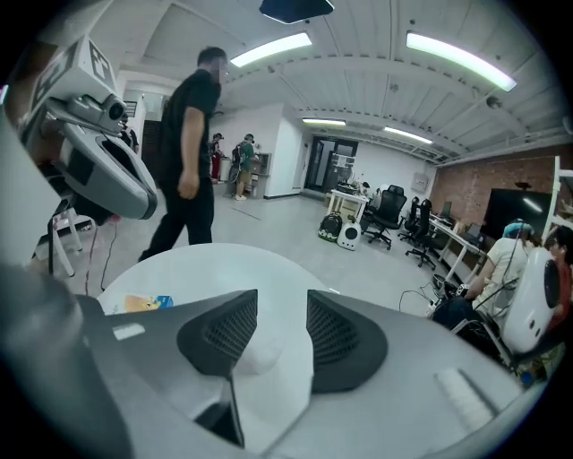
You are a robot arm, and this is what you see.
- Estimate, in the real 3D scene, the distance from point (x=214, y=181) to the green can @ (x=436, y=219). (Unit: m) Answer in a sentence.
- I can't see the green can here.
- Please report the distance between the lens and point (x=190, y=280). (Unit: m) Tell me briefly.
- Depth: 0.28 m.
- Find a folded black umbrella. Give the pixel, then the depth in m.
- I don't see a folded black umbrella.
